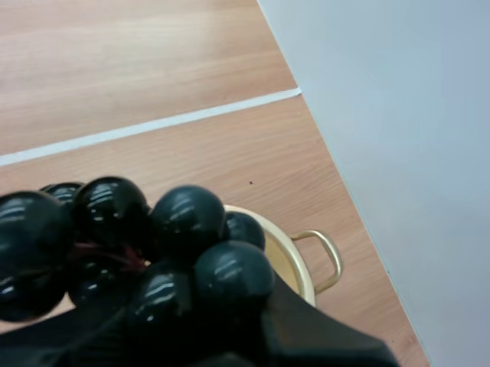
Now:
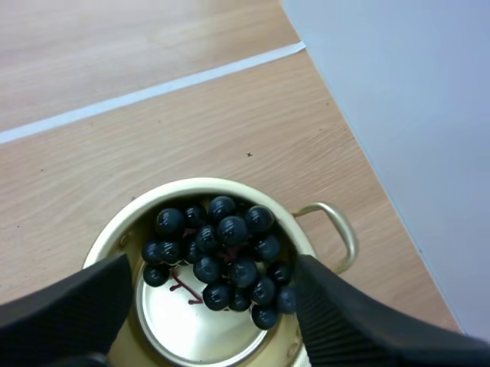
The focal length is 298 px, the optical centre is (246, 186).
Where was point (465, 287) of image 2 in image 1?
[422, 302]
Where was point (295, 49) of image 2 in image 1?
[293, 93]
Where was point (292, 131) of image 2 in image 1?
[288, 164]
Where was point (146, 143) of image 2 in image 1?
[162, 167]
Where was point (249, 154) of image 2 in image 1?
[251, 183]
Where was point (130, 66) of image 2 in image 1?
[149, 97]
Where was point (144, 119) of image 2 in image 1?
[160, 146]
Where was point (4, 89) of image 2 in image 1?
[34, 110]
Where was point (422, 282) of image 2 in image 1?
[389, 298]
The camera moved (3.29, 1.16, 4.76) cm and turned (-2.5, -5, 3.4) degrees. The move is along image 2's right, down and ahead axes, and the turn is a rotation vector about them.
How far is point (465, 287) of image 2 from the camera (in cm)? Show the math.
Same point in image 1: (422, 302)
Lens distortion: small
With the camera's turn undone = (422, 302) rotated by (2.5, 5, -3.4) degrees = (463, 282)
Shift in y = 282 − 287 = -5 px, too small to triangulate
Depth by eye ≈ 24.9 cm
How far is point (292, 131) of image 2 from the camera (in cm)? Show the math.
Same point in image 1: (288, 164)
Lens distortion: small
With the camera's turn undone = (288, 164) rotated by (2.5, 5, -3.4) degrees = (313, 147)
Shift in x = 313 − 292 = 21 px
Pixels from centre = 313 − 246 = 67 px
Depth = (focal length × move right − pixels from centre × move ahead) ÷ shift = (298 × 3.29 − 67 × 4.76) ÷ 21 = (980.42 − 318.92) ÷ 21 = 661.5 ÷ 21 = 31.5 cm
